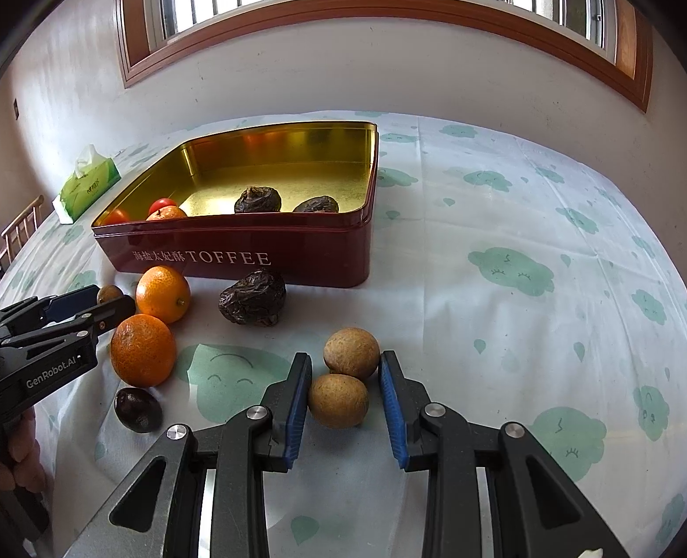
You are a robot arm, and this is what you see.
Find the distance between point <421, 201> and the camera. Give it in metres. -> Depth: 0.226 metres.
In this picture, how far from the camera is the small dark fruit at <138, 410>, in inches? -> Estimated at 3.6 inches.
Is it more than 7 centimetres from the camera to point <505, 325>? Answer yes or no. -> yes
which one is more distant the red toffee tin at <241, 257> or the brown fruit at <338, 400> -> The red toffee tin is further.
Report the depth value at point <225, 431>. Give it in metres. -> 0.065 metres.
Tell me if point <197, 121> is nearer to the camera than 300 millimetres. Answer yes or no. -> no
